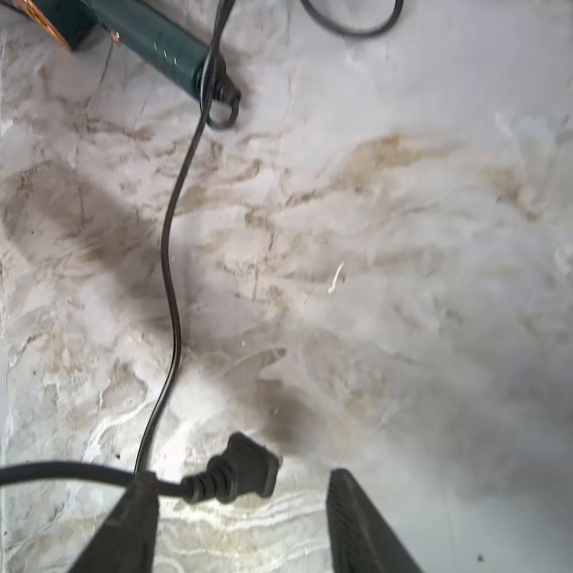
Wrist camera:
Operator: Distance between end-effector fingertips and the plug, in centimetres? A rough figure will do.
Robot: The plug is 7 centimeters away.
